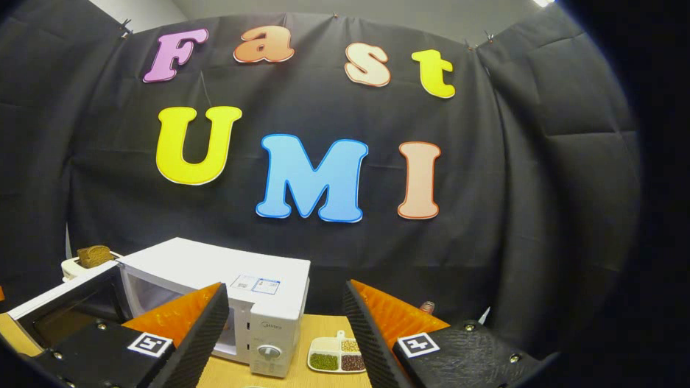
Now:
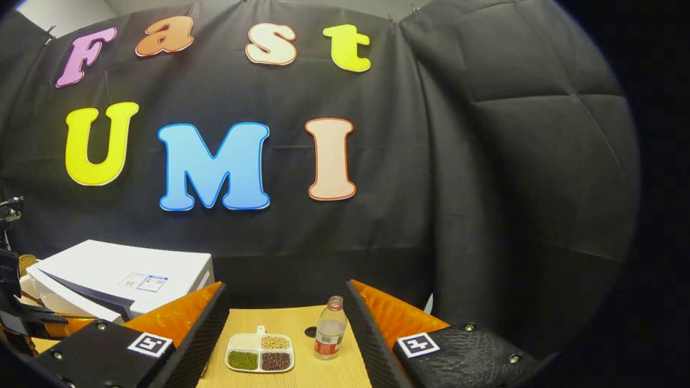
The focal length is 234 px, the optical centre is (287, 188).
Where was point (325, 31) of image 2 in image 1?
[413, 55]
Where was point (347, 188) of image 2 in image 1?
[431, 209]
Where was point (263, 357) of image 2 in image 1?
[343, 359]
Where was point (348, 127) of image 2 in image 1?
[437, 151]
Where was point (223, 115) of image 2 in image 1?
[323, 129]
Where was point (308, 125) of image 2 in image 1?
[402, 147]
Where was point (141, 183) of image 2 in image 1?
[237, 187]
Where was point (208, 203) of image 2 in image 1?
[305, 213]
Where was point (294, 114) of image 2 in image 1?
[389, 135]
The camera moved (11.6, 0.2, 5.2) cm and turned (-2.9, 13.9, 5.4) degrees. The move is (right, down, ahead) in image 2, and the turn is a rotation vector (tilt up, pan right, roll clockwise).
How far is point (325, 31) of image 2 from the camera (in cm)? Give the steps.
Same point in image 1: (413, 55)
Lens distortion: too large to triangulate
Estimated depth ≈ 66.4 cm
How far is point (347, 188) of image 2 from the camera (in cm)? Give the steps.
Same point in image 1: (431, 209)
Lens distortion: too large to triangulate
Estimated depth ≈ 67.8 cm
